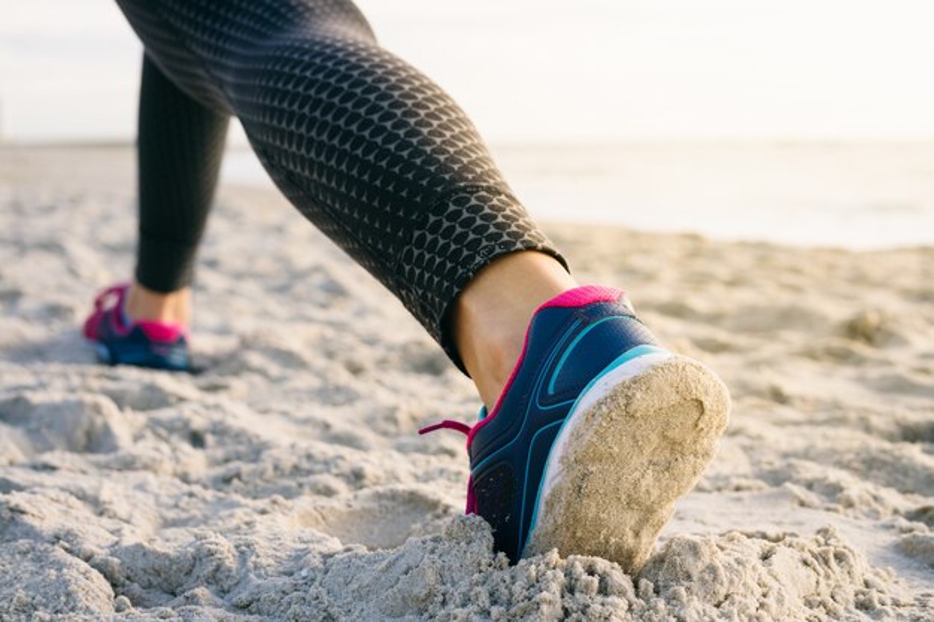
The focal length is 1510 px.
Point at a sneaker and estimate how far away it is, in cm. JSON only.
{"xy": [590, 433], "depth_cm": 97.9}
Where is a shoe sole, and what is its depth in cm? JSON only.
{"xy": [628, 458], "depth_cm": 99.2}
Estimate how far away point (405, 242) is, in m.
1.06
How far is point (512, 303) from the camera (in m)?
1.03
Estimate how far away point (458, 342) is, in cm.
106.3
